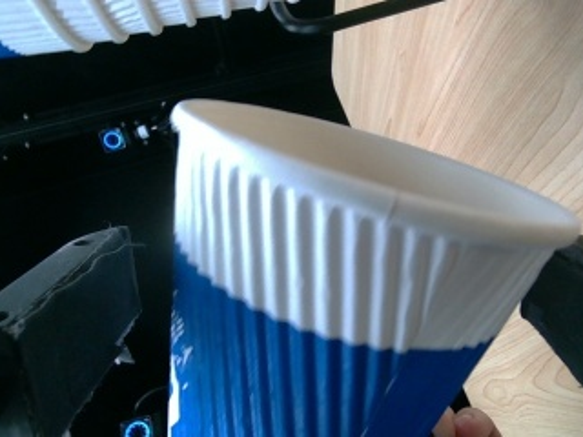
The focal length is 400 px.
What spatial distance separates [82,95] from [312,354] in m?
1.539

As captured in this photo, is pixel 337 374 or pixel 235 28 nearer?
pixel 337 374

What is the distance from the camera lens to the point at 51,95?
132.6cm

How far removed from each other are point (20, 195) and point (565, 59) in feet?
5.178

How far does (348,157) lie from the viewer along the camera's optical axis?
12.7 centimetres

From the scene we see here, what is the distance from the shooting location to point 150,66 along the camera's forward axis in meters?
1.322

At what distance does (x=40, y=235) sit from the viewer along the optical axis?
4.291ft

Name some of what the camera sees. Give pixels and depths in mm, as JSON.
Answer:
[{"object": "cup", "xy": [321, 292], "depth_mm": 59}]

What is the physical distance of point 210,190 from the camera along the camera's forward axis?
6.3cm

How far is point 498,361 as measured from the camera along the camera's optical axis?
1.094ft

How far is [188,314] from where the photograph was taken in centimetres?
7.6

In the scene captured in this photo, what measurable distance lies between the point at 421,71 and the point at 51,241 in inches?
52.58

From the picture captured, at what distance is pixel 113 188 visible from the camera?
1.368 m

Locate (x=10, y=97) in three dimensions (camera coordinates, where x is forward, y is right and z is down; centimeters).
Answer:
(130.2, -92.5, -39.9)

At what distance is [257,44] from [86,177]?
2.464ft

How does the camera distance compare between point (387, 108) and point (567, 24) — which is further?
point (387, 108)

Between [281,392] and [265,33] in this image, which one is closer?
[281,392]

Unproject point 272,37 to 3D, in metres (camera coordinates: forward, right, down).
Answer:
(1.346, -0.064, -0.618)
